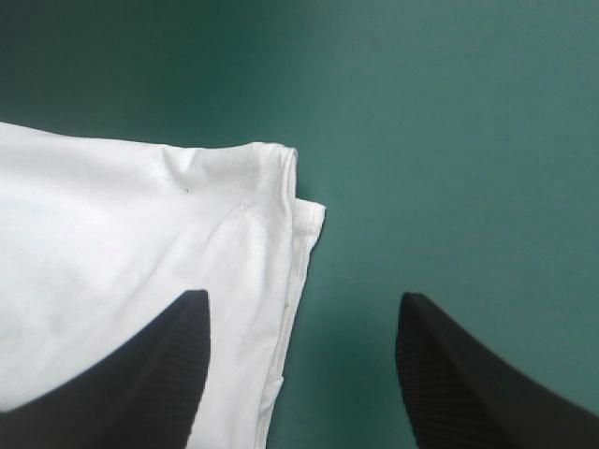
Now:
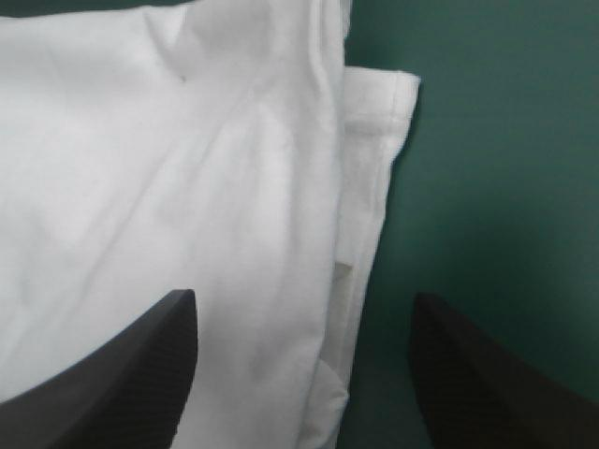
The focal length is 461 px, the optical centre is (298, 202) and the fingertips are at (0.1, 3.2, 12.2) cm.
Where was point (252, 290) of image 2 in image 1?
[241, 312]
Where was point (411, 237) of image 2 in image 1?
[319, 291]
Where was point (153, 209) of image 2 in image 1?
[171, 267]
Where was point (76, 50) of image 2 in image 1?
[108, 163]
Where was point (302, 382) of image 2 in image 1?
[267, 360]
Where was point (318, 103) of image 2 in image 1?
[285, 217]
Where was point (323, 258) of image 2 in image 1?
[282, 295]
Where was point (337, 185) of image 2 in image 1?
[290, 259]
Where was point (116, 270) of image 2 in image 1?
[142, 307]
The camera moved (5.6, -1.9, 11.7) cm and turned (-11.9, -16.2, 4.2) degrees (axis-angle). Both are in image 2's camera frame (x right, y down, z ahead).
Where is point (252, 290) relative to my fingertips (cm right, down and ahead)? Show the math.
Match in image 1: (241, 312)
Lens distortion: small
Without the rotation = (241, 312) rotated by (11.9, 16.2, -4.2) degrees = (377, 213)
Disparity in x = 377 - 252 = 125 px
Pixels from centre = 377 - 298 = 79 px
Depth = (focal length · move right - pixels from centre · move ahead) / disparity = (461 · 5.6 - 79 · 11.7) / 125 = (2581.6 - 924.3) / 125 = 1657.3 / 125 = 13.3 cm
Right of the camera = (x - centre x) · depth / focal length = (252 - 298) · 13.3 / 461 = -1.3 cm
Down from the camera = (y - centre y) · depth / focal length = (290 - 202) · 13.3 / 461 = 2.5 cm
Offset = (right, down, depth) - fingertips = (-1.3, 2.5, 13.3) - (0.1, 3.2, 12.2) = (-1.4, -0.7, 1.1) cm
Between the fingers? maybe
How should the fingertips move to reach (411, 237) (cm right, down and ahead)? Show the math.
Match in image 1: (319, 291)
Lens distortion: small
Without the rotation = (319, 291) rotated by (11.9, 16.2, -4.2) degrees = (457, 189)
Disparity in y = 189 - 237 = -48 px
Pixels from centre = 189 - 202 = -13 px
Depth = (focal length · move down - pixels from centre · move ahead) / disparity = (461 · (-1.9) - (-13) · 11.7) / (-48) = (-875.9 - (-152.1)) / (-48) = -723.8 / (-48) = 15.1 cm
Right of the camera = (x - centre x) · depth / focal length = (411 - 298) · 15.1 / 461 = 3.7 cm
Down from the camera = (y - centre y) · depth / focal length = (237 - 202) · 15.1 / 461 = 1.1 cm
Offset = (right, down, depth) - fingertips = (3.7, 1.1, 15.1) - (0.1, 3.2, 12.2) = (3.6, -2.1, 2.9) cm
Between the fingers? no
